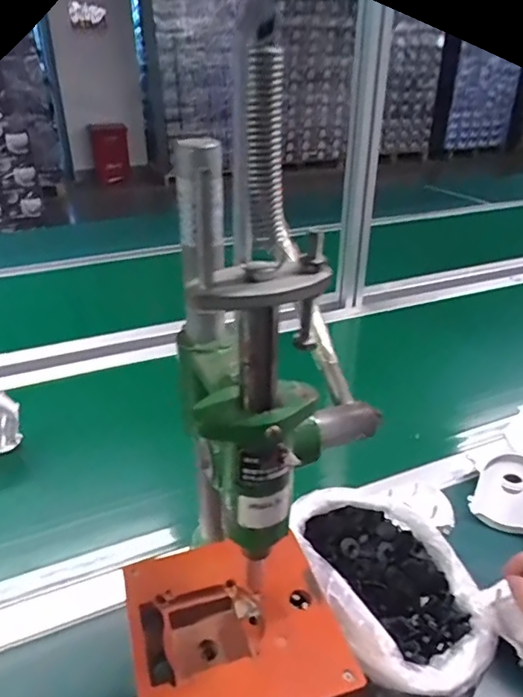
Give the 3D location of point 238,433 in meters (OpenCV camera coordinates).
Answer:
(-0.013, 0.047, 0.294)

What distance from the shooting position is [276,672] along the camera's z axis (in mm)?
363

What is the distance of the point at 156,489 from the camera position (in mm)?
593

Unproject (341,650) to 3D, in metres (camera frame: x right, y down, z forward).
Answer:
(0.058, 0.220, 0.378)

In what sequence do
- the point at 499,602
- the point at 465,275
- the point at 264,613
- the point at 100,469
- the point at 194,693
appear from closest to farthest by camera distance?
the point at 194,693, the point at 264,613, the point at 499,602, the point at 100,469, the point at 465,275

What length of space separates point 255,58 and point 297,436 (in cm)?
20.8

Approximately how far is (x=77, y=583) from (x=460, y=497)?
403mm

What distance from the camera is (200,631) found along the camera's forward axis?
0.419 meters

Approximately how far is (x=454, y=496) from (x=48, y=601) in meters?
0.426

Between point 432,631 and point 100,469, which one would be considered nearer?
point 432,631

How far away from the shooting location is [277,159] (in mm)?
240

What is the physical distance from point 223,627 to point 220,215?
31.4 centimetres

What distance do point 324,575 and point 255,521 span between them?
0.158 meters

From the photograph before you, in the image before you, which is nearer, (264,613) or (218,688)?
(218,688)

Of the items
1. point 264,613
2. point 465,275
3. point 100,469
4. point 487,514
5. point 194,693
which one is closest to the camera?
point 194,693

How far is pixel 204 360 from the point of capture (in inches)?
14.51

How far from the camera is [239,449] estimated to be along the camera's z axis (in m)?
0.299

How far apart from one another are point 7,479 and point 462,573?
55.0 centimetres

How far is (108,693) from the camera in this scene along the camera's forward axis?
394mm

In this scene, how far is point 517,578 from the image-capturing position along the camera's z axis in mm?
444

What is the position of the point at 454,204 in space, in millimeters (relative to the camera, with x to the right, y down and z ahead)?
(613, -453, 1765)

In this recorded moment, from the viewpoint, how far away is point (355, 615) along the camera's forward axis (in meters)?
0.410
